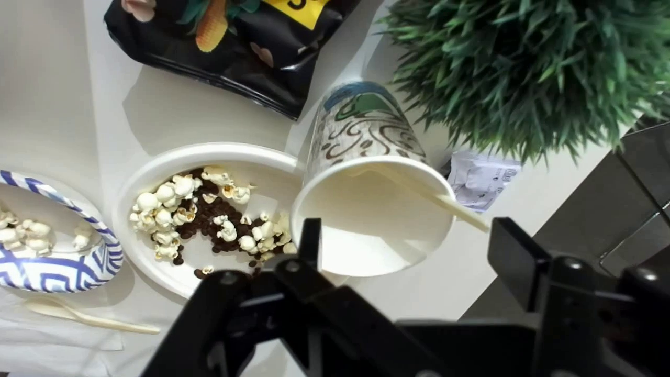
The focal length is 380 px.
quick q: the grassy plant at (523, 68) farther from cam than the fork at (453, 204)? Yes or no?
No
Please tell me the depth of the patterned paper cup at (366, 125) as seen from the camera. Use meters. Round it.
That's 0.20 m.
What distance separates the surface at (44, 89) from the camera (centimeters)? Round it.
Depth: 26 cm.
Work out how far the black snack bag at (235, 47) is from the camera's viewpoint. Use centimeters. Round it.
Approximately 23 cm.
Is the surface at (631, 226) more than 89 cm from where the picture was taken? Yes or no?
Yes
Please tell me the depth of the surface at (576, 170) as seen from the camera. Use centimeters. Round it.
The depth is 33 cm.
